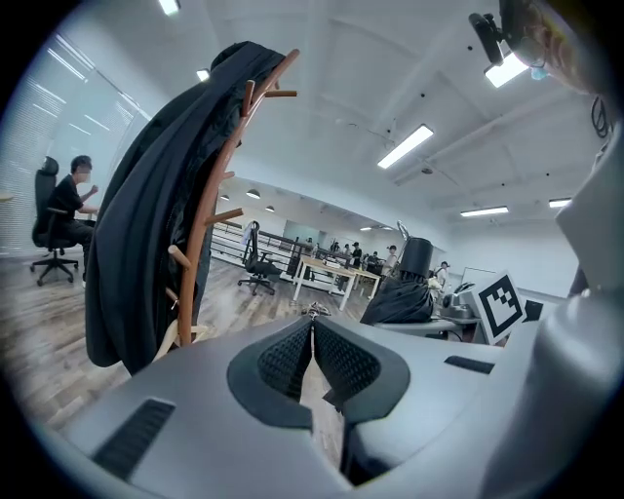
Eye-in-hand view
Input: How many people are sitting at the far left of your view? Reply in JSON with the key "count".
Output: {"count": 1}
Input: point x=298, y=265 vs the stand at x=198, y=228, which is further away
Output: Point x=298, y=265.
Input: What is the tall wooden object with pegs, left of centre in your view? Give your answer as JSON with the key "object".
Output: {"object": "coat rack"}
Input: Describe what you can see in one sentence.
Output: Beyond the gripper's dark textured fingers is a bright, wide room with a wood-look floor, where dark clothing hangs on a wooden rack, a person sits in an office chair to the left, and tables and more people are in the background.
